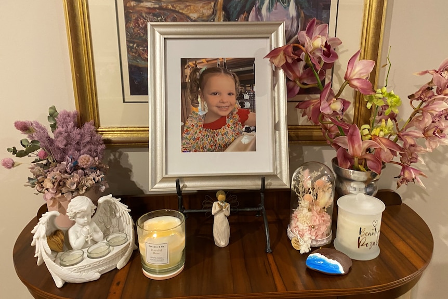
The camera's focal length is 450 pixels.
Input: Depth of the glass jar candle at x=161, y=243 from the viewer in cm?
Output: approx. 83.8 cm
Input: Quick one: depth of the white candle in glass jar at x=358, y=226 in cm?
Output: approx. 88.8 cm
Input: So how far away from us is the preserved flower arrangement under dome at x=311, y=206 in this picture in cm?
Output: approx. 94.8 cm
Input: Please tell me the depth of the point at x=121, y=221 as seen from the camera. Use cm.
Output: approx. 92.9 cm
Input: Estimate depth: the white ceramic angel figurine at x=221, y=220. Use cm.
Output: approx. 93.0 cm
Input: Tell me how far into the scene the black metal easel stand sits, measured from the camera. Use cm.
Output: approx. 98.5 cm
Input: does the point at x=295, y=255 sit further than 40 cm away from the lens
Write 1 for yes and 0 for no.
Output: 1
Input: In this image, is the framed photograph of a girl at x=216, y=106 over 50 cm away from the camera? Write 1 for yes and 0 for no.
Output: 1
